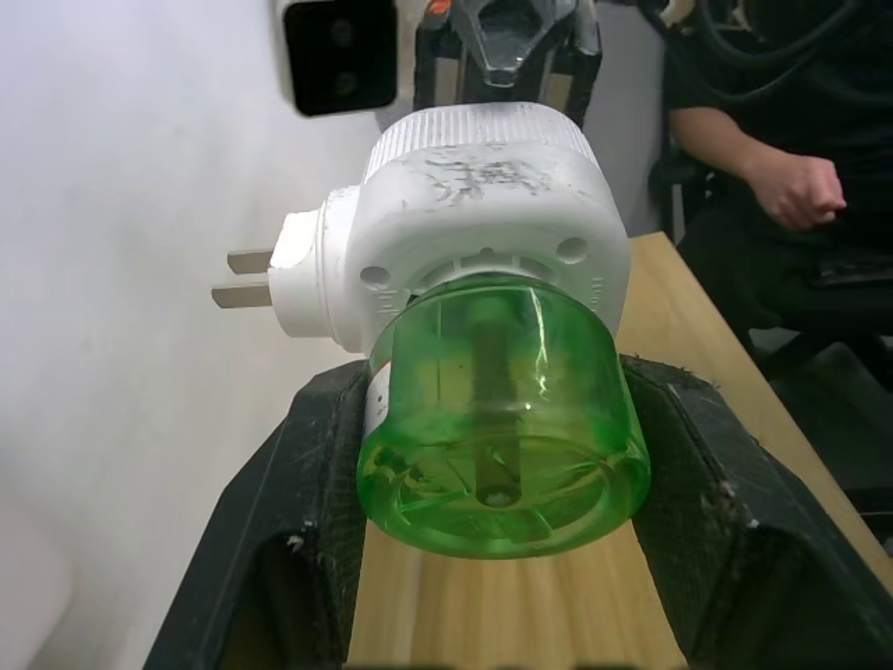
Prompt: Width across the green bottle, please.
A: 23 mm
B: 36 mm
C: 15 mm
D: 57 mm
Response: B

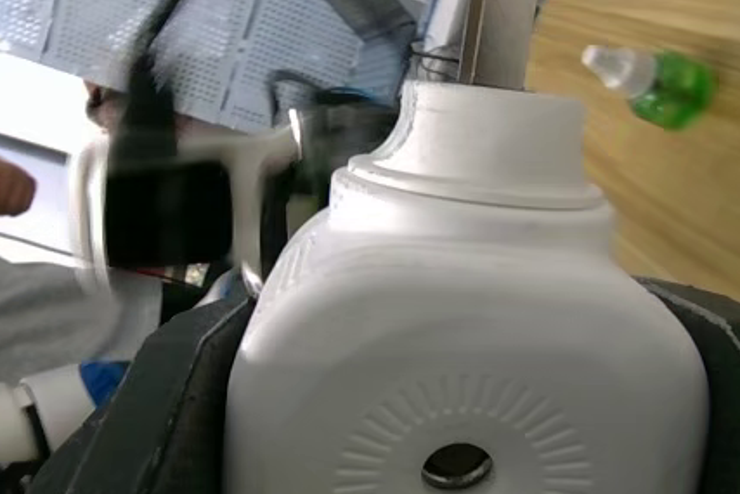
Prompt: Width across the bottle at x=666, y=84, please.
A: 63 mm
B: 108 mm
C: 21 mm
D: 37 mm
Response: D

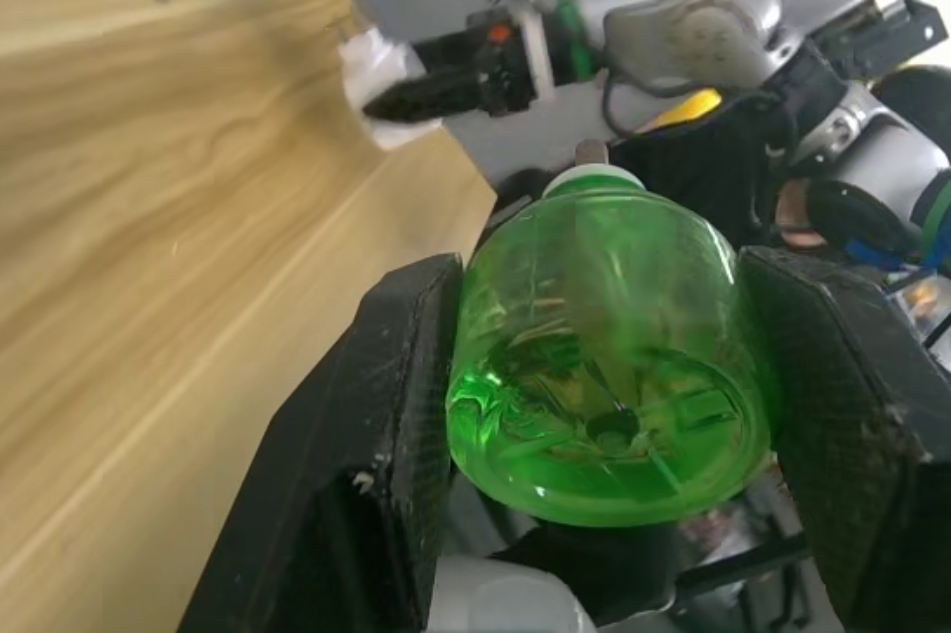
Prompt: Width across the green translucent liquid bottle, please.
A: 39 mm
B: 14 mm
C: 23 mm
Response: A

